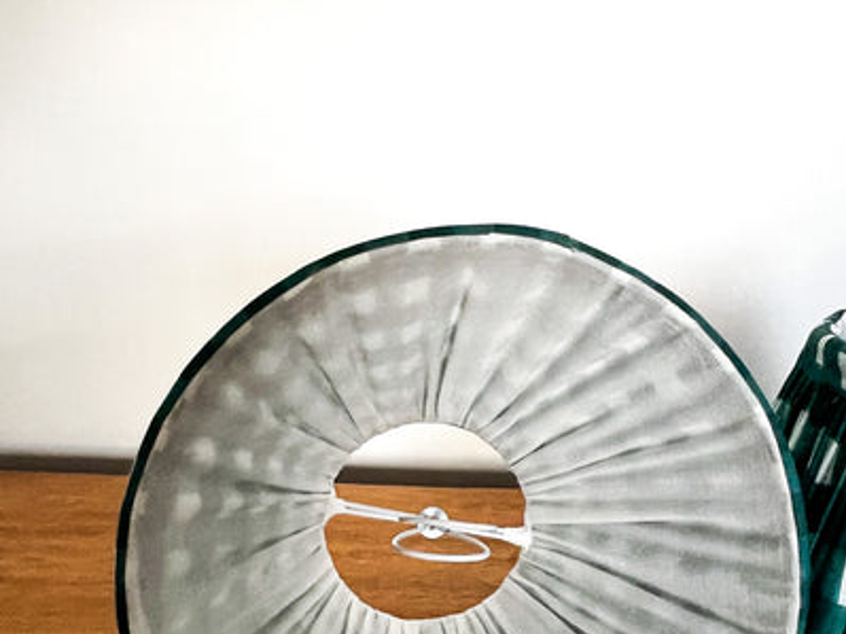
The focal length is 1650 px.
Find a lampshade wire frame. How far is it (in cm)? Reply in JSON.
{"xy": [433, 529], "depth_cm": 68.3}
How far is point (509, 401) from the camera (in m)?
0.640
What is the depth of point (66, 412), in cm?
94.2
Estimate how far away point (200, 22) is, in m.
0.831
